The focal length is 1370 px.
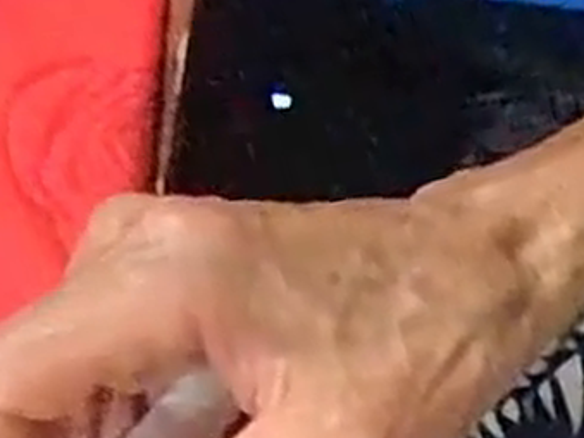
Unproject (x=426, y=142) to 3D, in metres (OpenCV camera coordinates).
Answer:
(0.079, -0.045, 0.820)

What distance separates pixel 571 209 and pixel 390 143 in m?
0.533

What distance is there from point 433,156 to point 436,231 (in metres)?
0.560

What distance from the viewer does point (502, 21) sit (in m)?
0.763

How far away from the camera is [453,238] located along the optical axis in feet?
0.876

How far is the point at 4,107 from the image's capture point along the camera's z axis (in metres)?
0.354

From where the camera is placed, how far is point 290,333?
24.4 centimetres

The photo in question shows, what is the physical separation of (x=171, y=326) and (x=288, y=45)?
53.0 cm

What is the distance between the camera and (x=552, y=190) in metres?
0.286

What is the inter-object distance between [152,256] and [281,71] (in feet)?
1.771

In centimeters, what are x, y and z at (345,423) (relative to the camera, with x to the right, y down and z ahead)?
(0.9, 3.5, 23.6)

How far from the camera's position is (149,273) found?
23.5 centimetres

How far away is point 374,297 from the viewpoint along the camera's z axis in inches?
9.88

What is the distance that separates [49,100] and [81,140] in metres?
0.016

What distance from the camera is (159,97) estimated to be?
0.356m

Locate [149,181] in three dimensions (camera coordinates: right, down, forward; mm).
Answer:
(-36, -9, 348)

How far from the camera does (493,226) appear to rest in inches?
10.79

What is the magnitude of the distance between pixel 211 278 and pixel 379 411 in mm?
37
